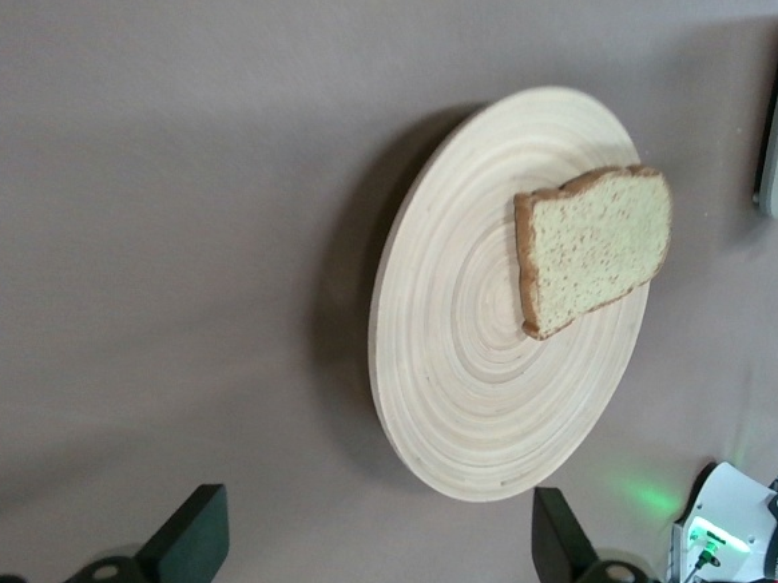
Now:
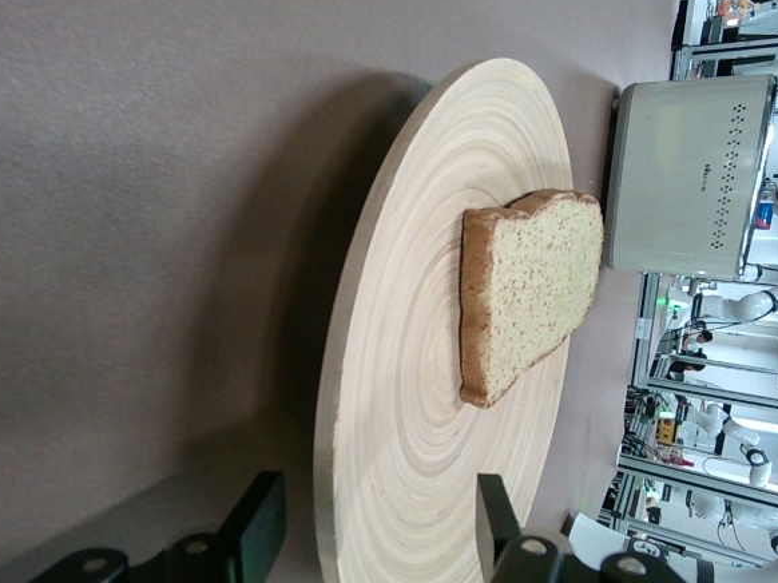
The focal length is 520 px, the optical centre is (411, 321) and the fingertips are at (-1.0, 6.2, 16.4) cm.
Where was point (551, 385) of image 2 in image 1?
[626, 329]
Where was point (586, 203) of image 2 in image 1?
[644, 177]
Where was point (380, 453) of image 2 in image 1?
[435, 359]
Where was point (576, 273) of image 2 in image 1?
[640, 235]
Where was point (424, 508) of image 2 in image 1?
[481, 404]
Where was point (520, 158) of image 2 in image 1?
[573, 147]
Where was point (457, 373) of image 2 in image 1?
[519, 313]
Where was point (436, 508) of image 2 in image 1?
[495, 406]
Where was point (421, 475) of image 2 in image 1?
[480, 381]
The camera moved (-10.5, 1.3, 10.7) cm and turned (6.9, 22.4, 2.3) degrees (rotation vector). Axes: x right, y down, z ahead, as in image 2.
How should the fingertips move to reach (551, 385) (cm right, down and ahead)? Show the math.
In image 1: (626, 329)
Lens distortion: small
With the camera's turn undone = (626, 329) rotated by (-6.9, -22.4, -2.3) degrees = (414, 386)
Parallax in x = 414 - 551 = -137 px
Pixels from centre = 414 - 411 = 3 px
Depth = (focal length * move right - pixels from centre * move ahead) / parallax = (520 * (-10.5) - 3 * 10.7) / (-137) = (-5460 - 32.1) / (-137) = -5492.1 / (-137) = 40.1 cm
Right of the camera = (x - centre x) * depth / focal length = (551 - 411) * 40.1 / 520 = 10.8 cm
Down from the camera = (y - centre y) * depth / focal length = (385 - 321) * 40.1 / 520 = 4.9 cm
From the fingertips = (right, down, depth) - fingertips = (10.8, 4.9, 40.1) - (-1.0, 6.2, 16.4) = (11.8, -1.3, 23.7) cm
Between the fingers? no
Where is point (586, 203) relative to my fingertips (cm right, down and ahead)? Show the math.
In image 1: (644, 177)
Lens distortion: small
With the camera's turn undone = (644, 177) rotated by (-6.9, -22.4, -2.3) degrees = (420, 248)
Parallax in x = 420 - 586 = -166 px
Pixels from centre = 420 - 411 = 9 px
Depth = (focal length * move right - pixels from centre * move ahead) / parallax = (520 * (-10.5) - 9 * 10.7) / (-166) = (-5460 - 96.3) / (-166) = -5556.3 / (-166) = 33.5 cm
Right of the camera = (x - centre x) * depth / focal length = (586 - 411) * 33.5 / 520 = 11.3 cm
Down from the camera = (y - centre y) * depth / focal length = (203 - 321) * 33.5 / 520 = -7.6 cm
From the fingertips = (right, down, depth) - fingertips = (11.3, -7.6, 33.5) - (-1.0, 6.2, 16.4) = (12.3, -13.8, 17.1) cm
Between the fingers? no
